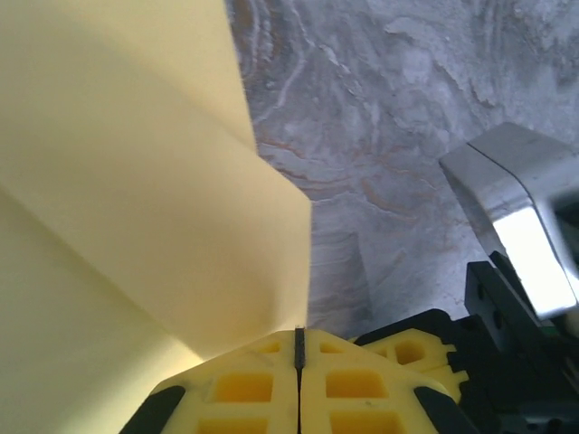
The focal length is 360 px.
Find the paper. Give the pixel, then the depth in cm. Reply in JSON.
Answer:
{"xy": [137, 181], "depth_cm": 8.6}

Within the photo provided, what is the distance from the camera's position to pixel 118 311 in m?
0.088

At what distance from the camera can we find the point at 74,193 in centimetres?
7.8

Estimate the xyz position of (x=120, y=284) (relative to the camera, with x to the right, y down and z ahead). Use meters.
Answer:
(-0.043, 0.017, 0.087)

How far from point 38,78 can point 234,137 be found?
0.155ft

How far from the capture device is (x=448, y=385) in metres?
0.105

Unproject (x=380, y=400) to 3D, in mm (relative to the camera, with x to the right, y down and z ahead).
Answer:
(14, 30, 57)

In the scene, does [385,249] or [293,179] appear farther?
[385,249]

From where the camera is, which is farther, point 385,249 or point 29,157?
point 385,249

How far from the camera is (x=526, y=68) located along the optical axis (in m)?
0.248

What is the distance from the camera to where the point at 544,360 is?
0.336ft

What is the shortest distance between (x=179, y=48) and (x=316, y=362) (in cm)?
8.1

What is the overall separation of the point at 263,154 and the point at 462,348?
0.296 ft

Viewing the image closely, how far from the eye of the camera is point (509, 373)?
0.102 metres

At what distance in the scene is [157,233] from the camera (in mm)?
90

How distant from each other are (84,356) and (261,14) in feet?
0.336

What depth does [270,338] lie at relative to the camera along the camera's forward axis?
0.268 ft

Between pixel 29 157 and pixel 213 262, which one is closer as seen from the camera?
pixel 29 157
